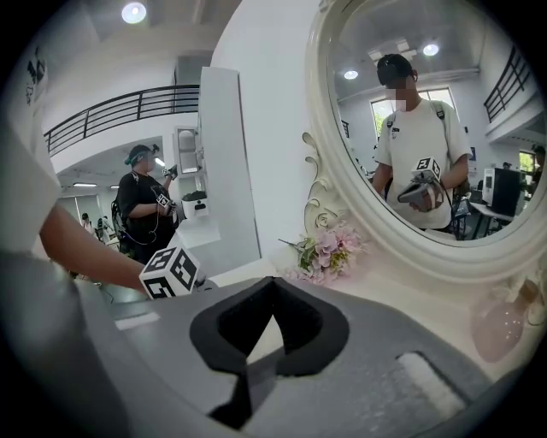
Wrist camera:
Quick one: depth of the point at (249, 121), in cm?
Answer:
64.4
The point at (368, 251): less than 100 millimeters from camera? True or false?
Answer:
False.
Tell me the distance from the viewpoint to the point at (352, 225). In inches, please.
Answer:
10.1
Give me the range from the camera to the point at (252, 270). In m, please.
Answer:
0.441
